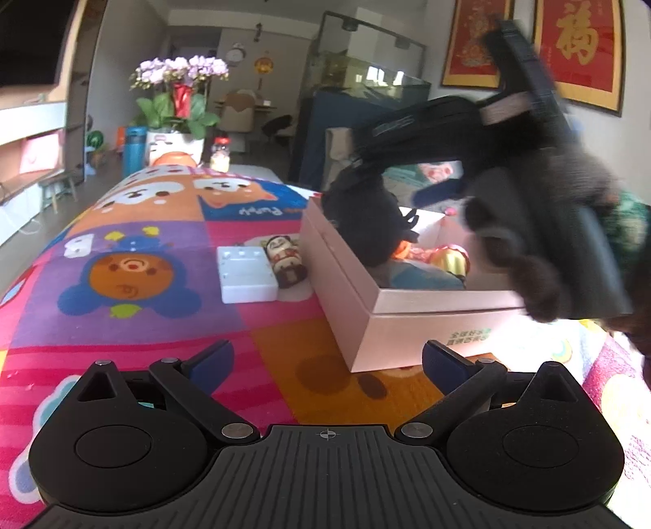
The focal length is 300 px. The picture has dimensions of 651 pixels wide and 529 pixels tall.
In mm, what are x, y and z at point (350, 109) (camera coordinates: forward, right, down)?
(2013, 184, -1176)

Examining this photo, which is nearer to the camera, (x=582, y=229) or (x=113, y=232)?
(x=582, y=229)

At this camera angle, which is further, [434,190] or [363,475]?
[434,190]

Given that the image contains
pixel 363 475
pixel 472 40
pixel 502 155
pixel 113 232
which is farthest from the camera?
pixel 472 40

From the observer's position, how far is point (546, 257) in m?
0.130

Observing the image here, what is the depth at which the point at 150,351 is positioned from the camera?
17.4 centimetres

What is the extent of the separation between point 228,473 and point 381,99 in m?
2.580

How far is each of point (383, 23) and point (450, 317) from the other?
4.110 meters

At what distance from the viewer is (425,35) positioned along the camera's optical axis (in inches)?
84.60

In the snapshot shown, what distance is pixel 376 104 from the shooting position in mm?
2057

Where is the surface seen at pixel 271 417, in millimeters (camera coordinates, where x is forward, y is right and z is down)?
(158, -31, 84)

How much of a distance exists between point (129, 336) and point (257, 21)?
18.753 feet

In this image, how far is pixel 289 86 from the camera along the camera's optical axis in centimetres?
454.1

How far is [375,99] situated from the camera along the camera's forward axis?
2.147 metres

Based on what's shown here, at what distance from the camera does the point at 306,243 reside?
0.300 metres

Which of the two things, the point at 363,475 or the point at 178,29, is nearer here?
the point at 363,475

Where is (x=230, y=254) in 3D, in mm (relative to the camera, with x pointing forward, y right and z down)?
(278, -91, -14)

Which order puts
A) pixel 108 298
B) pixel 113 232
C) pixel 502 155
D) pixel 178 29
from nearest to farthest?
1. pixel 502 155
2. pixel 108 298
3. pixel 113 232
4. pixel 178 29

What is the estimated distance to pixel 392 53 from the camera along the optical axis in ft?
7.351

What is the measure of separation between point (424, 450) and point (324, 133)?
2240mm

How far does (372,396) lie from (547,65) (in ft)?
6.700

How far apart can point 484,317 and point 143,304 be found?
0.269m

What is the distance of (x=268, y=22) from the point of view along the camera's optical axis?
3.856 meters
